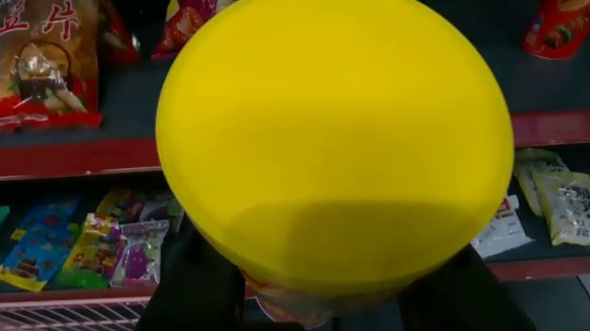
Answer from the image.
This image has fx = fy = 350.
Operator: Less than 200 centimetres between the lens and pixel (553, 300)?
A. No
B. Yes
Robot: B
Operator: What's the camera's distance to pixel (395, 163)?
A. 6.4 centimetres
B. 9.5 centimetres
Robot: A
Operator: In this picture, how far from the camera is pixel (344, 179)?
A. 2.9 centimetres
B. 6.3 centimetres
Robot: B
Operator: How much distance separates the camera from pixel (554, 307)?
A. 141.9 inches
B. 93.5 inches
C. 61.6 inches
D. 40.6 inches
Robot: D
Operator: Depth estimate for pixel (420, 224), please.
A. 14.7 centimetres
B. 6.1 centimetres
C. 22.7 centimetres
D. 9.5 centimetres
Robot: B
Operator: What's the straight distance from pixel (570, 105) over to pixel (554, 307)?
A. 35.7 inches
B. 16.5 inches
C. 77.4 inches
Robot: A
